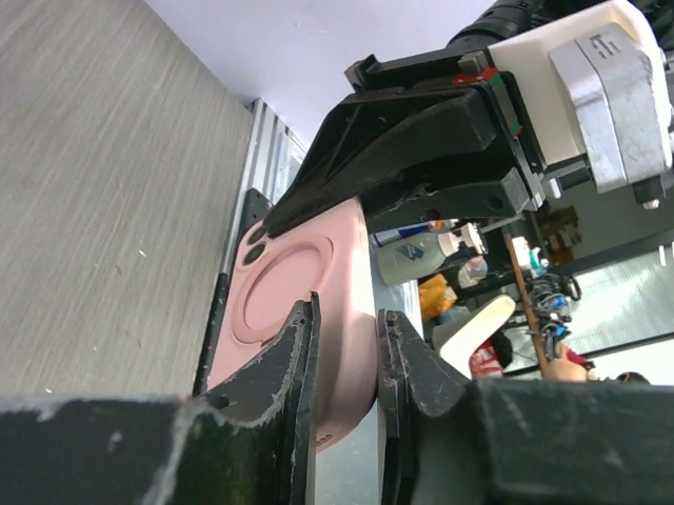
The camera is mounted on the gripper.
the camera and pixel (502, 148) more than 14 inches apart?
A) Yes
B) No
B
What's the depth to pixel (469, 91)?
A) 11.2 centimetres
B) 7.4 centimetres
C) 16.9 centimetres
C
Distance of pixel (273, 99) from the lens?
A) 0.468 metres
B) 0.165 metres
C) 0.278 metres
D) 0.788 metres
D
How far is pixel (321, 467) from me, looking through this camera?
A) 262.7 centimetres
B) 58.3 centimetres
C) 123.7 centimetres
B
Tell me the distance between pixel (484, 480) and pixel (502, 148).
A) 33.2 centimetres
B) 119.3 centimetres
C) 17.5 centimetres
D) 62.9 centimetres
C
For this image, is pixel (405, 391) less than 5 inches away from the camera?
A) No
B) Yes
B
